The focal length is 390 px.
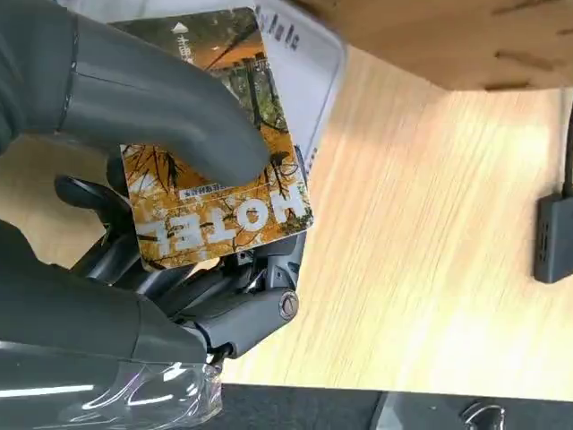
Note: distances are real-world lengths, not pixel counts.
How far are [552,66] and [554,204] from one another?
17.7cm

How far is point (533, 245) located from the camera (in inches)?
12.92

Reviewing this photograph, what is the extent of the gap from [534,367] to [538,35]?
0.328 meters

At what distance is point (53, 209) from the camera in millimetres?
176

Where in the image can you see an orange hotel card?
[226,193]

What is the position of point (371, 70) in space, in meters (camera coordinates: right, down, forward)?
(0.047, -0.082, 0.223)

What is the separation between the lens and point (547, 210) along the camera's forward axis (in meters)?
0.315

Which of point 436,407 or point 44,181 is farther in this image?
point 436,407

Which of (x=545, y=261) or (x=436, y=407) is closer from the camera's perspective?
(x=545, y=261)

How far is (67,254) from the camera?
0.602 feet

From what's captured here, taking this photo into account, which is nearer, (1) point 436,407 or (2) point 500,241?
(2) point 500,241

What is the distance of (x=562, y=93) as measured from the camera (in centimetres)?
30.9

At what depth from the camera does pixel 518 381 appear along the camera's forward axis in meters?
0.357

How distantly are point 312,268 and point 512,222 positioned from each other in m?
0.180

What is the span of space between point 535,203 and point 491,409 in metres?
1.966

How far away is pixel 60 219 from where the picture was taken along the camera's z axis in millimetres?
178

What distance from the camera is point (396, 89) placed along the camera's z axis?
23.4 cm

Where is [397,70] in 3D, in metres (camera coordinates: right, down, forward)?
(0.064, -0.085, 0.231)
